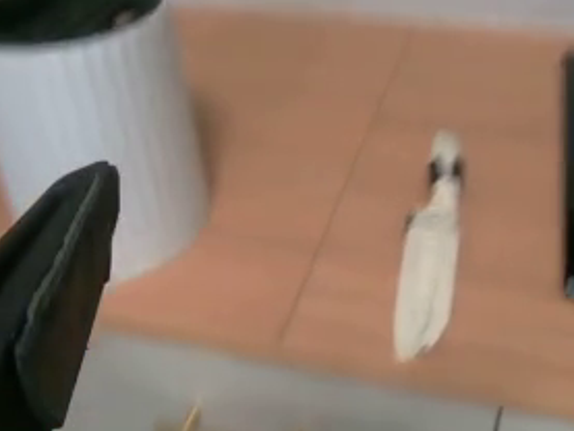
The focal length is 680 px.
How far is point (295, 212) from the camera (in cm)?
58.1
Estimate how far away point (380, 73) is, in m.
0.766
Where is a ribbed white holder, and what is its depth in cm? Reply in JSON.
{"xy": [104, 38], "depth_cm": 42.8}
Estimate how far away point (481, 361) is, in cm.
45.3
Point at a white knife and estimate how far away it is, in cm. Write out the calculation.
Position in the image: (425, 286)
Edges: (405, 243), (456, 249)
Size in the image = √((456 - 405)² + (249 - 243)²) = 51 px
Physical size ≈ 3.9 cm
Depth = focal length · physical size / size in the image = 680 · 3.9 / 51 = 52.0 cm
